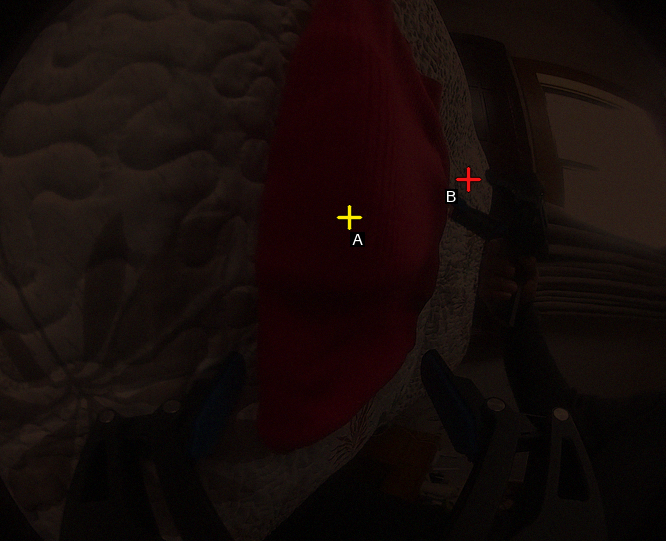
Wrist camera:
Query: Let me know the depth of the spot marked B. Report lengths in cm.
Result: 50.5 cm
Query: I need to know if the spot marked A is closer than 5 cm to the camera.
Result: no
